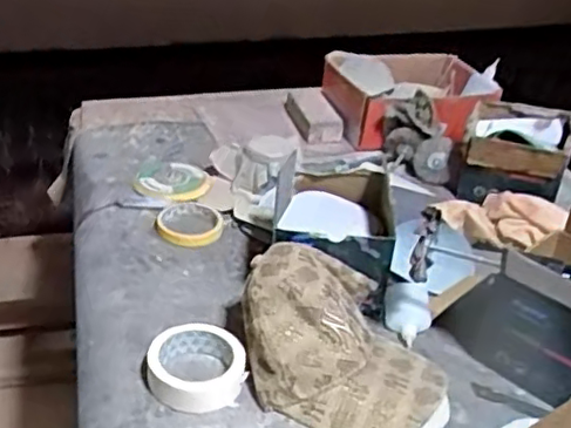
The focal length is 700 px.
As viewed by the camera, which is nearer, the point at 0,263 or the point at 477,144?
the point at 477,144

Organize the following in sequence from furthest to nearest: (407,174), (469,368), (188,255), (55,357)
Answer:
1. (55,357)
2. (407,174)
3. (188,255)
4. (469,368)

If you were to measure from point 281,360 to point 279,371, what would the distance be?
1.2cm

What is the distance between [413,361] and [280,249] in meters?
0.18

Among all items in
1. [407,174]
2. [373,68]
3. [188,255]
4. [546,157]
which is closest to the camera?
[188,255]

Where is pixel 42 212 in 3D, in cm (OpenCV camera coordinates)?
(-69.1, -0.4, 192.5)

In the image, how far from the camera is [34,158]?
182.2cm

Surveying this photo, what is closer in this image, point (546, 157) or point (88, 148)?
point (546, 157)

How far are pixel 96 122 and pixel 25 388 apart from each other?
81.9 centimetres

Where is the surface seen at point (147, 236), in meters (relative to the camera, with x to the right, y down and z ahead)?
(-0.189, 0.030, 0.942)

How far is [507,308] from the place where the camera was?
749 millimetres

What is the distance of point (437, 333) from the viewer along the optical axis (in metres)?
0.83

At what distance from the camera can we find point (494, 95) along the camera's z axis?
3.918ft

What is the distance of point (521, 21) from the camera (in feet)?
5.44

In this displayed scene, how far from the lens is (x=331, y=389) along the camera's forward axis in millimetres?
697

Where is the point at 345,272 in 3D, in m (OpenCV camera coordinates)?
(0.066, 0.066, 0.803)

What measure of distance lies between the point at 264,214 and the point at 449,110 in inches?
16.00

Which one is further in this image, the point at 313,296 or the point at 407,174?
the point at 407,174

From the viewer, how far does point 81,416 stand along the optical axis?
2.235 feet

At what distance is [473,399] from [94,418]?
386 millimetres

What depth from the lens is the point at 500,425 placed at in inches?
28.07

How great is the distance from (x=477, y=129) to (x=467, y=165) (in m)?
0.06

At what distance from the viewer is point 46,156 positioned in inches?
71.00
